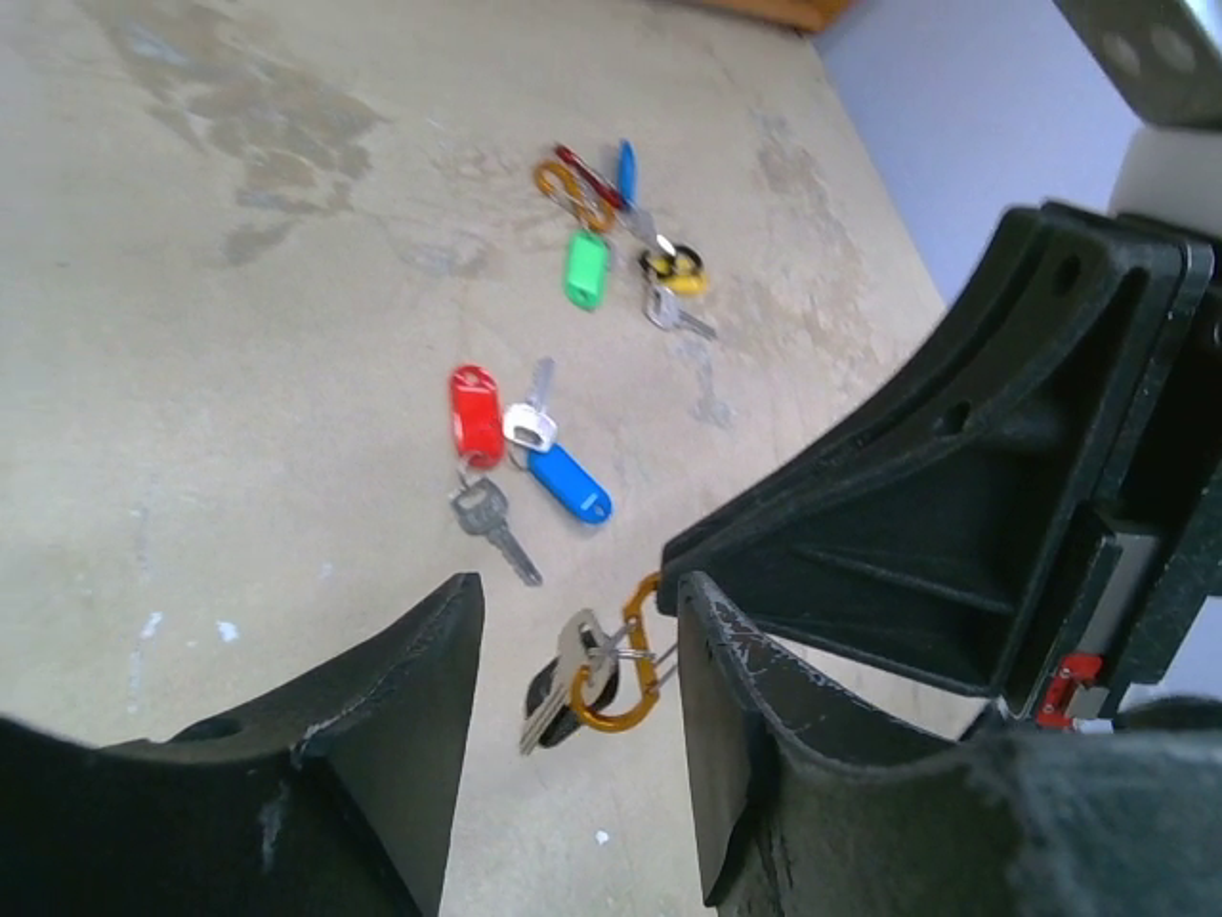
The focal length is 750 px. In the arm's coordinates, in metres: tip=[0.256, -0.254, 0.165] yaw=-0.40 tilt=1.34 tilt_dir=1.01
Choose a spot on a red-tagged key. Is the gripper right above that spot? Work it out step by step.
Red-tagged key: pixel (472, 386)
Where the gripper would land: (344, 693)
Gap right in the image: about 0.033 m
Gap up in the image: about 0.133 m
Image right, in the arm's axes = (cos(yaw), sin(yaw)) = (cos(-0.40), sin(-0.40)) = (0.921, -0.389)
Image up, in the arm's axes = (-sin(yaw), cos(yaw)) = (0.389, 0.921)
Move = gap right * image right + gap up * image up = 0.033 * (0.921, -0.389) + 0.133 * (0.389, 0.921) = (0.082, 0.110) m
New position = tip + move = (0.256, -0.254) + (0.082, 0.110) = (0.338, -0.144) m
Distance to move = sqrt(0.082^2 + 0.110^2) = 0.137 m
Lined up (within 0.02 m)? 0.137 >= 0.02, so no
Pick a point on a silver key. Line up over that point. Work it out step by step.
Silver key: pixel (482, 505)
Where the gripper would land: (344, 693)
Gap right in the image: about 0.044 m
Gap up in the image: about 0.081 m
Image right, in the arm's axes = (cos(yaw), sin(yaw)) = (cos(-0.40), sin(-0.40)) = (0.921, -0.389)
Image up, in the arm's axes = (-sin(yaw), cos(yaw)) = (0.389, 0.921)
Move = gap right * image right + gap up * image up = 0.044 * (0.921, -0.389) + 0.081 * (0.389, 0.921) = (0.072, 0.057) m
New position = tip + move = (0.256, -0.254) + (0.072, 0.057) = (0.328, -0.197) m
Distance to move = sqrt(0.072^2 + 0.057^2) = 0.092 m
Already lined up (within 0.02 m)? 0.092 >= 0.02, so no
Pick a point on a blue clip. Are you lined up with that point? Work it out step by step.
Blue clip: pixel (554, 467)
Where the gripper would land: (344, 693)
Gap right in the image: about 0.076 m
Gap up in the image: about 0.106 m
Image right, in the arm's axes = (cos(yaw), sin(yaw)) = (cos(-0.40), sin(-0.40)) = (0.921, -0.389)
Image up, in the arm's axes = (-sin(yaw), cos(yaw)) = (0.389, 0.921)
Move = gap right * image right + gap up * image up = 0.076 * (0.921, -0.389) + 0.106 * (0.389, 0.921) = (0.111, 0.068) m
New position = tip + move = (0.256, -0.254) + (0.111, 0.068) = (0.367, -0.186) m
Distance to move = sqrt(0.111^2 + 0.068^2) = 0.130 m
Lined up (within 0.02 m)? 0.130 >= 0.02, so no
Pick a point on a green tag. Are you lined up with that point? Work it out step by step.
Green tag: pixel (587, 249)
Where the gripper would land: (344, 693)
Gap right in the image: about 0.087 m
Gap up in the image: about 0.238 m
Image right, in the arm's axes = (cos(yaw), sin(yaw)) = (cos(-0.40), sin(-0.40)) = (0.921, -0.389)
Image up, in the arm's axes = (-sin(yaw), cos(yaw)) = (0.389, 0.921)
Move = gap right * image right + gap up * image up = 0.087 * (0.921, -0.389) + 0.238 * (0.389, 0.921) = (0.173, 0.185) m
New position = tip + move = (0.256, -0.254) + (0.173, 0.185) = (0.429, -0.069) m
Distance to move = sqrt(0.173^2 + 0.185^2) = 0.253 m
Lined up (within 0.02 m)? 0.253 >= 0.02, so no
